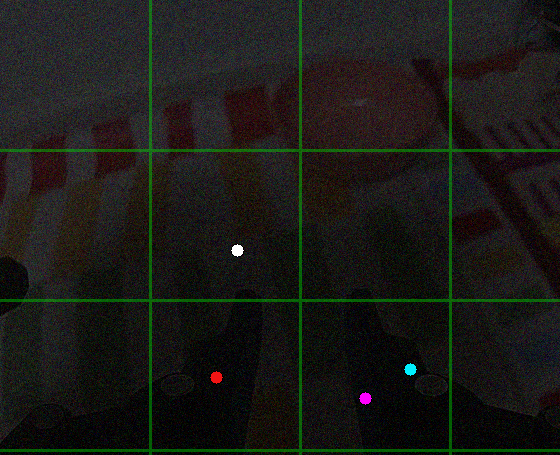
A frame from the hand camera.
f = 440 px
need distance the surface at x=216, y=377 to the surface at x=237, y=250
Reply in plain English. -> My estimate is 20.7 cm.
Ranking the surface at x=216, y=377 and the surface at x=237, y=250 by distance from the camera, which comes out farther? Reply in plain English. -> the surface at x=237, y=250
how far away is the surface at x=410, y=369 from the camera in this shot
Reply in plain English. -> Maybe 7.9 cm.
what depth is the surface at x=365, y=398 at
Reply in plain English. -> Close to 8.0 cm.
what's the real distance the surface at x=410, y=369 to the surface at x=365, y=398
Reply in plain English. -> About 1.0 cm, straight-line.
